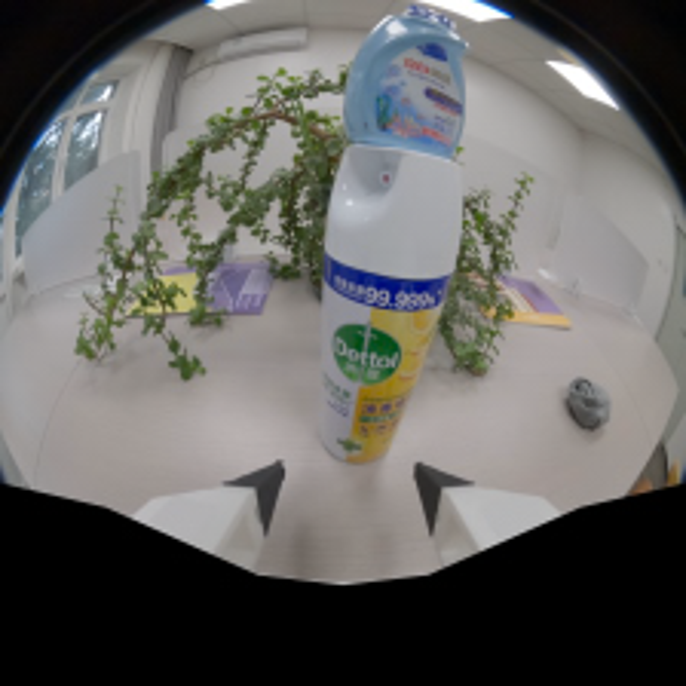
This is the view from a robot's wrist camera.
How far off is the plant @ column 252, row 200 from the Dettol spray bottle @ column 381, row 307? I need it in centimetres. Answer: 27.4 cm
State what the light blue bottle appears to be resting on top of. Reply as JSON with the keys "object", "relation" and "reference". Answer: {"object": "light blue bottle", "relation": "on", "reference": "Dettol spray bottle"}
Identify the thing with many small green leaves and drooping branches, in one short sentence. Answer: It is a leafy green plant.
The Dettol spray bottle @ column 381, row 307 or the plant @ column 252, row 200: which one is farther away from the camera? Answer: The plant
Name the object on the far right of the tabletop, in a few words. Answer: A small crumpled grey object
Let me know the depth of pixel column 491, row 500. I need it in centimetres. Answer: 7.5 cm
